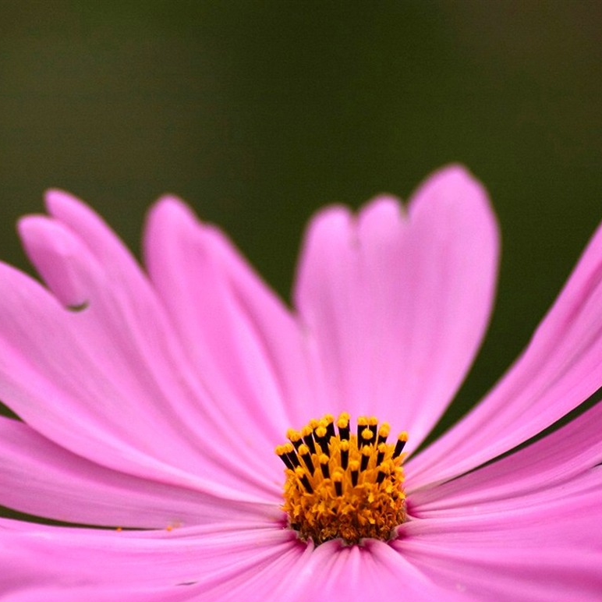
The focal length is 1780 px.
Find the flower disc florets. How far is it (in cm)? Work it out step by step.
Position in the image: (343, 480)
Edge pixels: (305, 425), (384, 540)
Span in the image = sqrt((384 - 305)**2 + (540 - 425)**2) = 140 px
Physical span ~ 1.2 cm
Depth = focal length * physical span / span in the image = 1780 * 1.2 / 140 = 15.3 cm
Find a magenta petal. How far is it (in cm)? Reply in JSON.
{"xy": [37, 468], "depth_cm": 15.6}
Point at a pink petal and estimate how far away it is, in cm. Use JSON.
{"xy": [62, 551], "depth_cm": 13.9}
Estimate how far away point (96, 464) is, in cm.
16.0
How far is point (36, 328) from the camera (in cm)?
16.3
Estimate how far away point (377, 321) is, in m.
0.183
